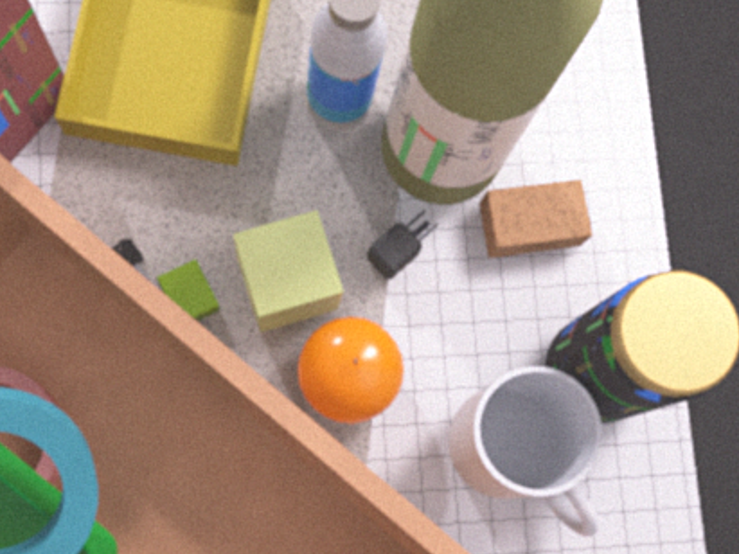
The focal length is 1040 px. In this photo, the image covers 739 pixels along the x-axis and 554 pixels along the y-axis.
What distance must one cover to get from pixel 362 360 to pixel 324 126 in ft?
0.62

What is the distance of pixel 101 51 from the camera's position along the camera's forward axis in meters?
0.74

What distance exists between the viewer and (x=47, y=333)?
692mm

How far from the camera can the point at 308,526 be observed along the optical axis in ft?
2.23

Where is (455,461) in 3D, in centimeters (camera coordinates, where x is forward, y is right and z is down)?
(68.8, 5.7, 12.2)

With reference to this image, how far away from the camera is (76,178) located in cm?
72.1

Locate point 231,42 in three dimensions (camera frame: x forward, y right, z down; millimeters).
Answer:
(751, -99, -167)

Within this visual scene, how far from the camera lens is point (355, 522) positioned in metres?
0.68

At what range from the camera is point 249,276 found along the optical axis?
65.9cm

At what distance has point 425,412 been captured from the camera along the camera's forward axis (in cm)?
70.6

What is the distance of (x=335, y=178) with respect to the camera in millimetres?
738

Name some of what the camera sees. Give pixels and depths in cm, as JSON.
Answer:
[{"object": "jar", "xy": [649, 344], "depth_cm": 57.3}, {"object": "charger", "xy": [398, 247], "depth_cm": 70.2}, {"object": "mug", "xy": [531, 441], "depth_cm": 70.4}]
